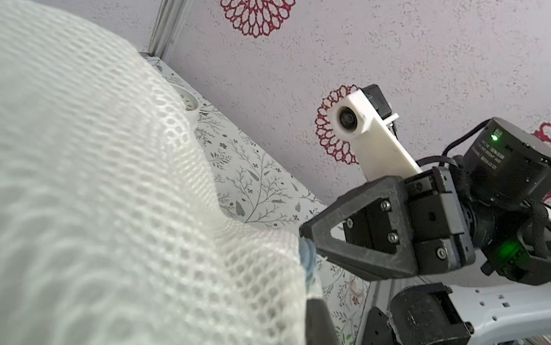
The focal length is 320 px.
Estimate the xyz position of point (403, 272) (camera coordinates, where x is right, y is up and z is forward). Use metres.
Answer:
(0.084, -0.060, 0.209)

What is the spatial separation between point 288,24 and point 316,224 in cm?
60.8

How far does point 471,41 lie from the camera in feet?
1.821

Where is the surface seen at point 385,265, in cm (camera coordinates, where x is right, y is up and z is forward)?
(7.1, -5.5, 20.5)

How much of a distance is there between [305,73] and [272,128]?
0.492 feet

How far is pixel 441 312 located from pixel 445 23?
0.478m

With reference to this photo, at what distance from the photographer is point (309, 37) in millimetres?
688

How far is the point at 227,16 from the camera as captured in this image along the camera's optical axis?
2.479ft

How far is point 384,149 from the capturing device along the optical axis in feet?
0.836

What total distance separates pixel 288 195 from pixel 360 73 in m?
0.289

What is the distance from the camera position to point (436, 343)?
374mm

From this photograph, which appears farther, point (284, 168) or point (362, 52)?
point (284, 168)

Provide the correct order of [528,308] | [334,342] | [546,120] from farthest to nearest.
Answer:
[546,120], [528,308], [334,342]

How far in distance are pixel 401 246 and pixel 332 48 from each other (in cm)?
55.2

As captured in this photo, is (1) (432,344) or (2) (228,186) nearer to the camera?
(1) (432,344)

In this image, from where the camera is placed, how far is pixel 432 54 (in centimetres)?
59.0

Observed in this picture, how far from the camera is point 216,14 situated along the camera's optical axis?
2.516ft

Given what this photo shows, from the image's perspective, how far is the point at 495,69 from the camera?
550 millimetres

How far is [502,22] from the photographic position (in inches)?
20.66

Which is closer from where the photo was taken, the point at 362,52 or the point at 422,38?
the point at 422,38

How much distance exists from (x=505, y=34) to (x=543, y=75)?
9.6 cm

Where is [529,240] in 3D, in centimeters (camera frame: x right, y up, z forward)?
(20.8, -5.2, 25.0)

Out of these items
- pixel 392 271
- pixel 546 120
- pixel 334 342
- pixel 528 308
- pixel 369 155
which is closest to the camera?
pixel 334 342
